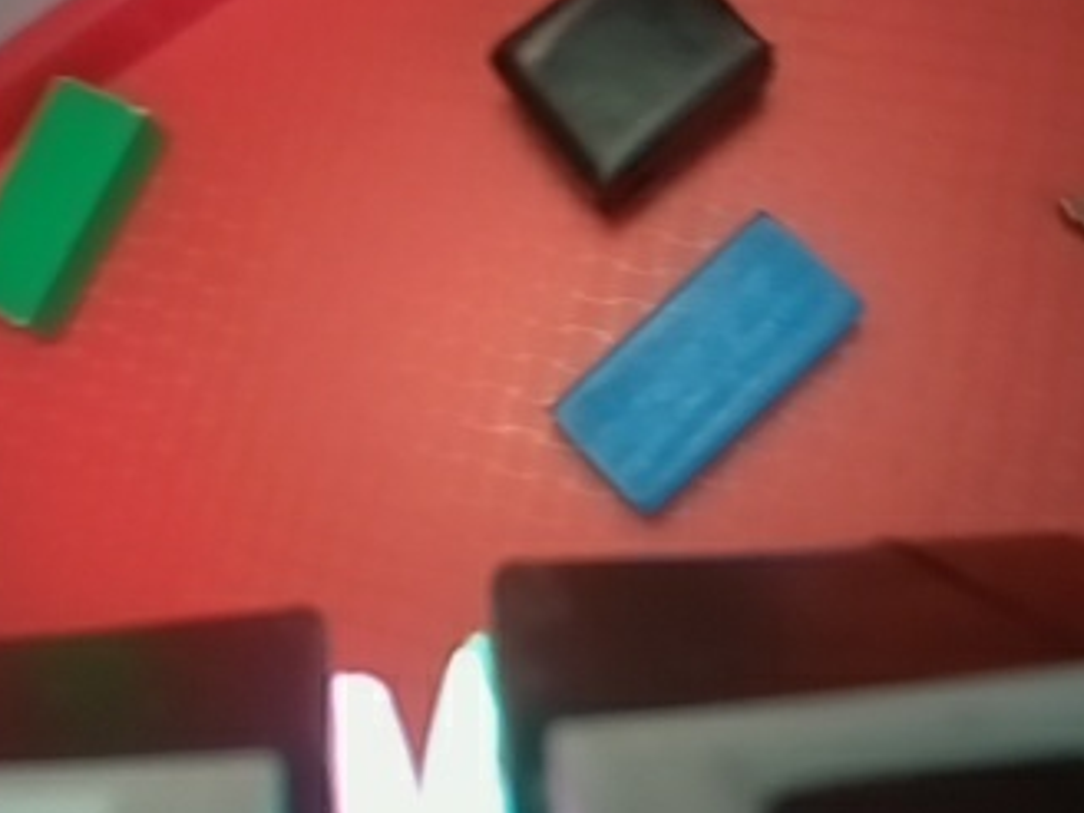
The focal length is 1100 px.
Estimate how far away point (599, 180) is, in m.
0.23
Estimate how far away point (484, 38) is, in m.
0.26
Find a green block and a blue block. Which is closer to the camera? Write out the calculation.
Green block: at (87, 153), depth ≈ 26.3 cm
Blue block: at (761, 312), depth ≈ 22.2 cm
Depths: 22.2 < 26.3
Answer: blue block
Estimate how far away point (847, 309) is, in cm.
22.0
